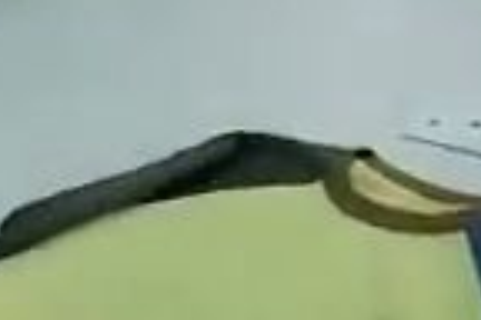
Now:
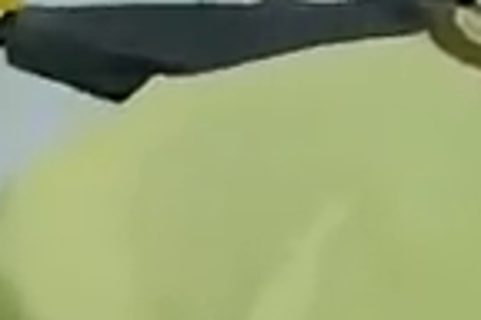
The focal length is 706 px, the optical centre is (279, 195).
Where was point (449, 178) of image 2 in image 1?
out of view
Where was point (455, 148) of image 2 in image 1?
[321, 294]
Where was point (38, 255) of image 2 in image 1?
out of view
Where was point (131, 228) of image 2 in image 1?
out of view
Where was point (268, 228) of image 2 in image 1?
out of view
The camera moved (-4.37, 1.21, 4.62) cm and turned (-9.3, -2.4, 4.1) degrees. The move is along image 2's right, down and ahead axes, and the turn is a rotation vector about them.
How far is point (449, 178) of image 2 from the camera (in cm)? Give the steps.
Match in image 1: out of view, so can't triangulate
Depth by eye ≈ 30.7 cm
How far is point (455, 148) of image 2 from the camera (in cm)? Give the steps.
Match in image 1: (321, 294)
Lens distortion: too large to triangulate
Depth by eye ≈ 32.2 cm
